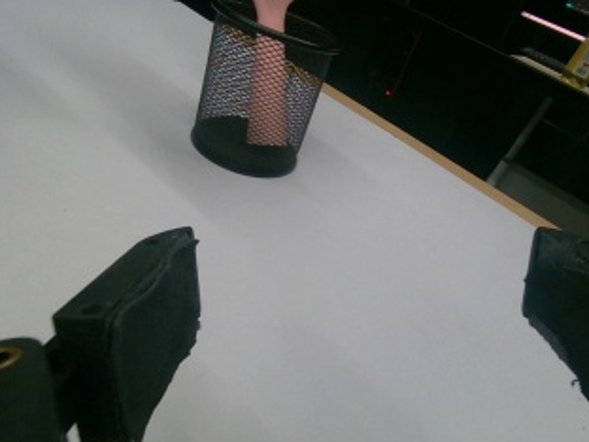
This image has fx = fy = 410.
Input: Who's farther from the camera here, point <404, 374> or point <148, 129>?
Output: The more distant is point <148, 129>.
Input: Estimate the distance between the camera and point <270, 229>.
Output: I'd estimate 25.4 centimeters.
Input: Taking 18 centimeters as the threshold, is point <280, 186> beyond it from the camera?
Output: yes
Input: Determine whether point <316, 408> is positioned at a distance of less than 10 centimeters from the camera.
Output: no
Input: what is distance of point <308, 167> to the camera
Output: Around 33.8 centimeters.
Input: How far is point <316, 408> from point <148, 129>?
Output: Looks like 22.7 centimeters.
Input: How far does the camera sit from point <153, 106>?
Output: Close to 33.4 centimeters.
